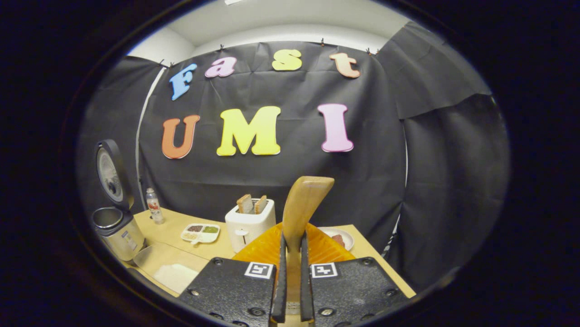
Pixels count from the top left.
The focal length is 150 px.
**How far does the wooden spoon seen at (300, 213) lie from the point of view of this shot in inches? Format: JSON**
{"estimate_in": 4.0}

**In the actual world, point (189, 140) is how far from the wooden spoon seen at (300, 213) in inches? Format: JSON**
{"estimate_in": 35.5}

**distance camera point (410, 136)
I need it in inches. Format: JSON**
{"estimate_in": 25.4}

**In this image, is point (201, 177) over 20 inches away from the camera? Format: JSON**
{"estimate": true}

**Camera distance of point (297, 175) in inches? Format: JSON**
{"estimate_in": 28.7}

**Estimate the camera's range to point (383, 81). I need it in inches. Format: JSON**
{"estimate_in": 28.3}

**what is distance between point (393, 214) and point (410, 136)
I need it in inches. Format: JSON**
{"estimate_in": 22.1}

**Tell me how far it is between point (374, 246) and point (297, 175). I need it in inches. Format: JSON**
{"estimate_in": 31.1}

